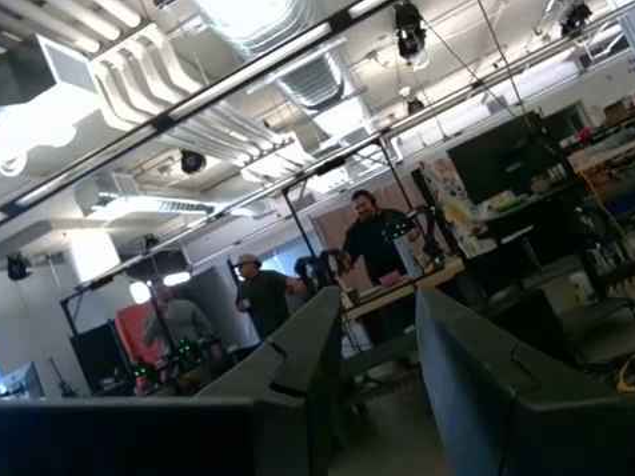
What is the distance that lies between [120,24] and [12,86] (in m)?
0.769

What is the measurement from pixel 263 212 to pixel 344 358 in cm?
289.6

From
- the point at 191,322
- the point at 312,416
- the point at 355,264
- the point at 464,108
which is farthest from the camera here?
the point at 464,108

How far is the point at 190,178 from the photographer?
5.335 meters

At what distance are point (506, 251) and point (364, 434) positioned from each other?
1641 millimetres

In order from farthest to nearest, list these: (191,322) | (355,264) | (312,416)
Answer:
(191,322)
(355,264)
(312,416)

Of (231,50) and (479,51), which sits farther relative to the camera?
(479,51)

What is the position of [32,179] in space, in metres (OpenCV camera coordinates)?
(-2.414, -0.499, 3.835)

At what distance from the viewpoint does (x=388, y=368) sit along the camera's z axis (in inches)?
114.34

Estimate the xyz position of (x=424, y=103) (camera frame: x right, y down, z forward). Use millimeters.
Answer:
(1239, -1550, 4917)

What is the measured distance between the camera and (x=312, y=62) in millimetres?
3544

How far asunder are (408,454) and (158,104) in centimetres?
282.6

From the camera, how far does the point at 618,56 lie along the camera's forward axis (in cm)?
477.2

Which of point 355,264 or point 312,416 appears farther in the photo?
point 355,264

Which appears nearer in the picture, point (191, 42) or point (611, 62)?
point (191, 42)

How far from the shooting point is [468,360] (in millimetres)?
72

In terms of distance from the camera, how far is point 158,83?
122.73 inches

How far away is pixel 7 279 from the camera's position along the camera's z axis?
468.1 cm

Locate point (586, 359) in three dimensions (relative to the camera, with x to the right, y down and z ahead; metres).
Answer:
(1.528, 0.691, 2.355)

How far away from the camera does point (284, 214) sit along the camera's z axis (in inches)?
205.60

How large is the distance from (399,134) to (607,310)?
2651 millimetres

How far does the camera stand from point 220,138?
4.401 metres

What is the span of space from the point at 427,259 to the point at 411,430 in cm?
108.0
